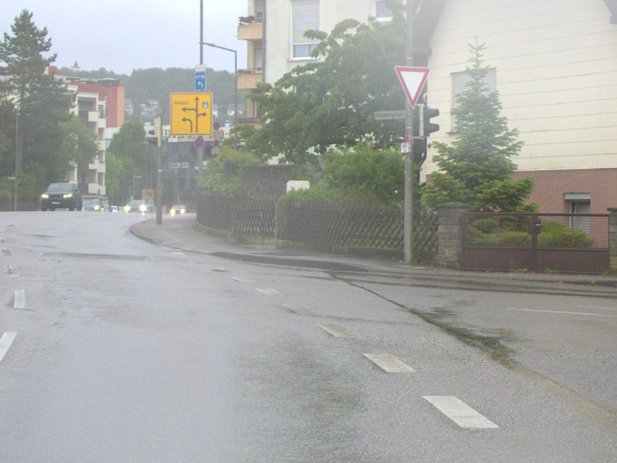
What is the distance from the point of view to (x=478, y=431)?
11.0 m

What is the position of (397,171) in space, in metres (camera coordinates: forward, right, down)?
(36.30, 1.82, -1.22)

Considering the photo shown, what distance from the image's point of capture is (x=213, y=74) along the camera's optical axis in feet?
205

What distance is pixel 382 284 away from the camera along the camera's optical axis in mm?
25872

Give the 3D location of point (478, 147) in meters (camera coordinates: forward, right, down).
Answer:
(31.99, 3.07, -1.51)

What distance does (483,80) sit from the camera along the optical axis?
3755 centimetres

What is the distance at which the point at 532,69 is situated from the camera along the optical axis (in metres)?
36.0

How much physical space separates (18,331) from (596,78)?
1960cm

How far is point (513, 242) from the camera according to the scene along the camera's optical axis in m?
31.3

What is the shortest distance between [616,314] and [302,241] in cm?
1569

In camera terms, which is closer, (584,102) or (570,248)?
(570,248)

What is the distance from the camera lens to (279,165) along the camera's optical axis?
5279cm

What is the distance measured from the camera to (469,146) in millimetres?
32774

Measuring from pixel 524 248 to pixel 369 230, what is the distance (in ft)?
12.6

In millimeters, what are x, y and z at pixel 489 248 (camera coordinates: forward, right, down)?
(30852, 3156, 296)

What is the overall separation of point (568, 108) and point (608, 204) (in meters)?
2.31

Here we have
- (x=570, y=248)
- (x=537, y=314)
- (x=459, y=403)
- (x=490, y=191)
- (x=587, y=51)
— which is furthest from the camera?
(x=587, y=51)

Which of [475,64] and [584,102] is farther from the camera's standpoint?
[475,64]

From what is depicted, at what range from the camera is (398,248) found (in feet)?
107

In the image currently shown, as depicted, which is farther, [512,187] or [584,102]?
[584,102]

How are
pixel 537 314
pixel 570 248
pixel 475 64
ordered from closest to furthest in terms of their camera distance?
pixel 537 314, pixel 570 248, pixel 475 64

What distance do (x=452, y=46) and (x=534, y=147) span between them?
677 centimetres

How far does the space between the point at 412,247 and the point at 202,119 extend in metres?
30.6
